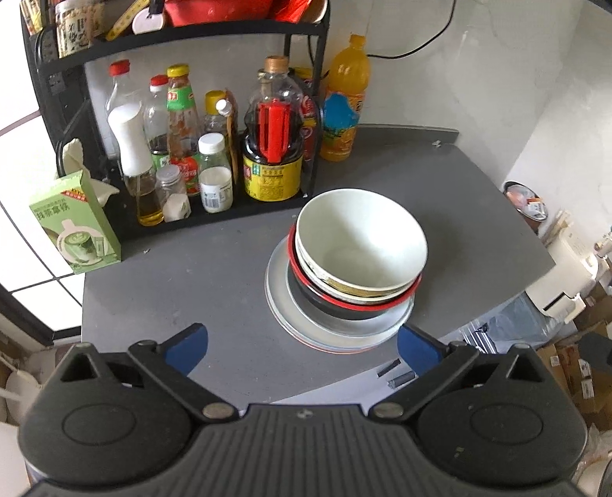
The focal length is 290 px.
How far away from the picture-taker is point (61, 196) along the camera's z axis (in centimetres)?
27.6

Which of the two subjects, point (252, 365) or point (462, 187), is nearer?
point (252, 365)

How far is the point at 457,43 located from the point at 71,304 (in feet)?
4.934

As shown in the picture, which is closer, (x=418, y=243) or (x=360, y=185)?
(x=418, y=243)

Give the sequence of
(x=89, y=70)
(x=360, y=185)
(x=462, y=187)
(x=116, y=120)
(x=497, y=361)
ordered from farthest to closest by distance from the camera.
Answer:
(x=462, y=187) → (x=360, y=185) → (x=89, y=70) → (x=116, y=120) → (x=497, y=361)

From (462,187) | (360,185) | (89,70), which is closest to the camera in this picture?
(89,70)

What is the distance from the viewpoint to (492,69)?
64.0 cm

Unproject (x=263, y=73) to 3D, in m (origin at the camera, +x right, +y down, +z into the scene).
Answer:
(-0.062, -0.260, 0.373)

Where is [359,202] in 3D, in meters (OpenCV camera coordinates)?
(0.070, -0.062, 0.378)

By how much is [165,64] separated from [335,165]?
0.421 meters

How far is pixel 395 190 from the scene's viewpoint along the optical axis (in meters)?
0.614

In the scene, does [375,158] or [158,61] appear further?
[375,158]

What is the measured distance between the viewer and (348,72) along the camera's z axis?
0.481 meters

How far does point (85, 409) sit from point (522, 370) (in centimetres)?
12.8

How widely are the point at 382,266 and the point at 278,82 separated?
30.0cm

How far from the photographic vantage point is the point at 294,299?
0.354m

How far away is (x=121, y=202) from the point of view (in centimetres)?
47.3

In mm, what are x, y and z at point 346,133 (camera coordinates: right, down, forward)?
(86, -245, 584)

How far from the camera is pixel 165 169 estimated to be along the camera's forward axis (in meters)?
0.404

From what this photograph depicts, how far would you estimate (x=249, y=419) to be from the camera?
55 mm

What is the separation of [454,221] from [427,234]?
98mm

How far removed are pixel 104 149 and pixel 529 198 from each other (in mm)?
1403

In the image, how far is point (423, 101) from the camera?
686mm
